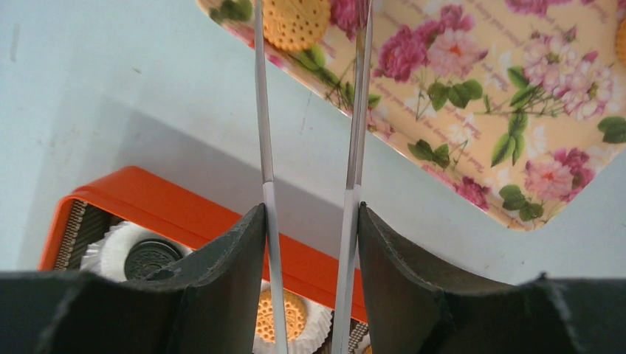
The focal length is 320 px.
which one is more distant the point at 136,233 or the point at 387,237 It's the point at 136,233.
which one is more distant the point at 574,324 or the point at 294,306 It's the point at 294,306.
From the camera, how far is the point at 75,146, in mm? It's about 238 millimetres away.
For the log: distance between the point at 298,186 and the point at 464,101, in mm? About 133 millimetres apart.
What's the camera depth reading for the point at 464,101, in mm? The point at 464,101 sits about 218 millimetres away.
